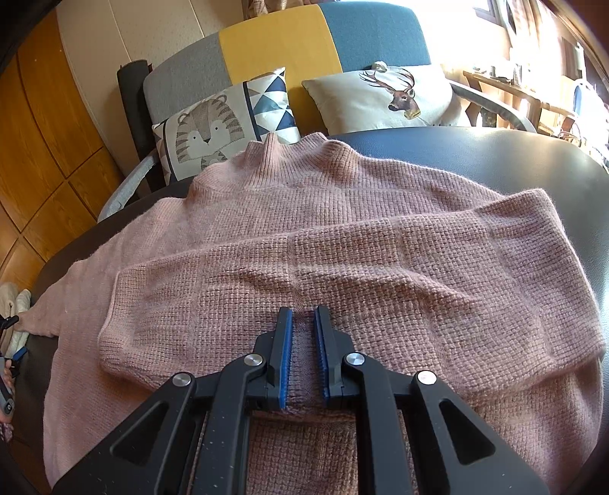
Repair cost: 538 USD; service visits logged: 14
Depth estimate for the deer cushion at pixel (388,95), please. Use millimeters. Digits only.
504

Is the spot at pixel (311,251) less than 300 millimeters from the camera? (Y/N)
Y

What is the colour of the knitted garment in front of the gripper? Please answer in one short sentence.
The knitted garment is dusty pink.

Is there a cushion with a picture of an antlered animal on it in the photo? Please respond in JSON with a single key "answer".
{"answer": "yes"}

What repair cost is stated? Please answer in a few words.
538 USD

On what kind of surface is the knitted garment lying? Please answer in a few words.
A dark, smooth tabletop

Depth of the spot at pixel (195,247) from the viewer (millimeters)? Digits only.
178

